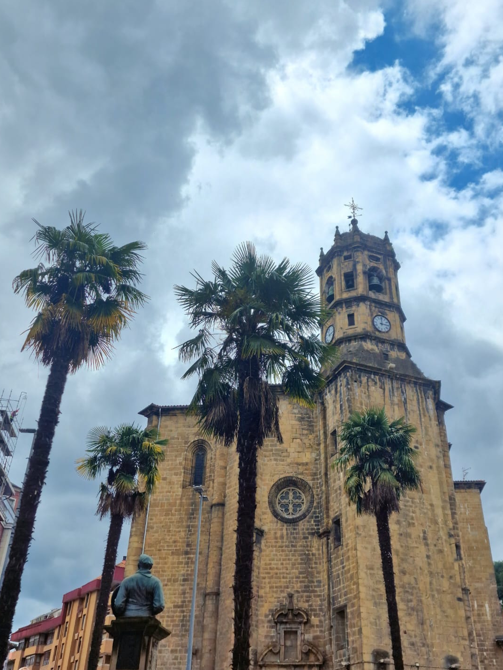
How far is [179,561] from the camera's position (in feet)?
105

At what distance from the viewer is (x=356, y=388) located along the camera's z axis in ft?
101

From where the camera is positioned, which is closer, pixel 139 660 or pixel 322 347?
pixel 139 660

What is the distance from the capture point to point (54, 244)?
54.2 ft

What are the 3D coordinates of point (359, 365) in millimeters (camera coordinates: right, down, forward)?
(4999, 1434, 31073)

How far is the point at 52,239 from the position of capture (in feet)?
54.2

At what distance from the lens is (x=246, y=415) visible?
1504 centimetres

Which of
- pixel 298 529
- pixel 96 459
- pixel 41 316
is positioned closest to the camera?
pixel 41 316

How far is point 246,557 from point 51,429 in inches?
189

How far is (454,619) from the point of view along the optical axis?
90.1 ft

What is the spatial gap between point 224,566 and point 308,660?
212 inches

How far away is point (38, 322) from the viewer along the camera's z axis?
51.4 feet

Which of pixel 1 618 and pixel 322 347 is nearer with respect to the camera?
pixel 1 618

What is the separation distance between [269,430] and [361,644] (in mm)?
14207

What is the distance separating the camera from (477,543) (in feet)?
115

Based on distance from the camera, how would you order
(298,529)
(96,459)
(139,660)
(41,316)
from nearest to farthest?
1. (139,660)
2. (41,316)
3. (96,459)
4. (298,529)

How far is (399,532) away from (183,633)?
34.6 feet

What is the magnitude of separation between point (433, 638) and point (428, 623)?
22.1 inches

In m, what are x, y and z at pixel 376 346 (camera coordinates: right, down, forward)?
(6.34, 0.57, 33.90)

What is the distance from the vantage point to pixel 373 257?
3732cm

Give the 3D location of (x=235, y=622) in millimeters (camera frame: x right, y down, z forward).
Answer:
(-285, 5323, 12658)

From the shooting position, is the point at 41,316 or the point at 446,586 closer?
the point at 41,316

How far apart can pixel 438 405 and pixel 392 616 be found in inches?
645
